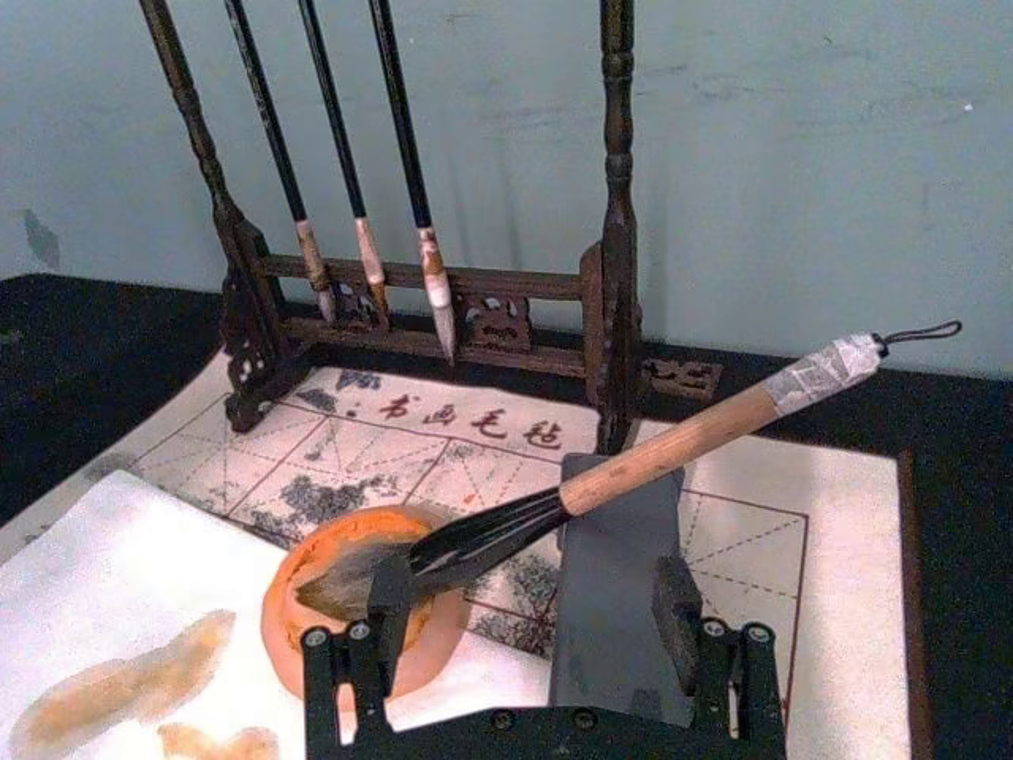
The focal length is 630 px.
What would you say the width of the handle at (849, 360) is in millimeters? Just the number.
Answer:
12
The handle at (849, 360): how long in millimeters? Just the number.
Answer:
115
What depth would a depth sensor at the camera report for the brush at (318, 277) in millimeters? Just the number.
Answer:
370
